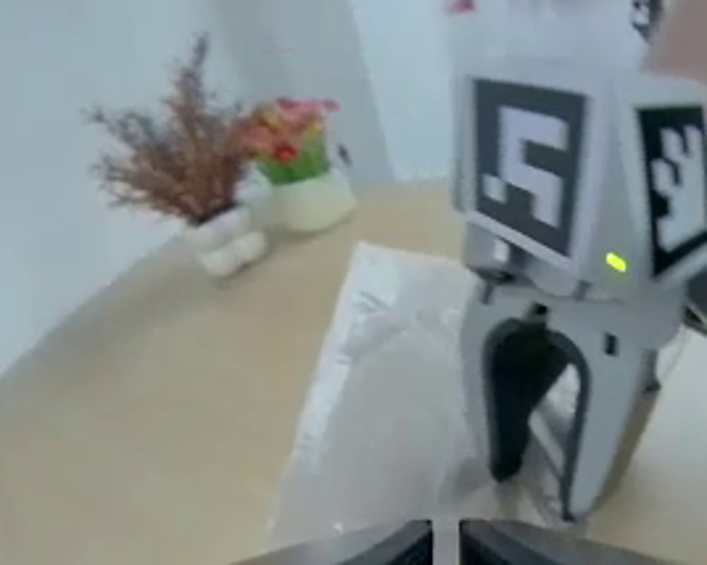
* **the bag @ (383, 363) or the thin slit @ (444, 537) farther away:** The bag
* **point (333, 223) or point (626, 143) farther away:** Point (333, 223)
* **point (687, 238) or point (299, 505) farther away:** Point (299, 505)
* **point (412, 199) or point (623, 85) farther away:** Point (412, 199)
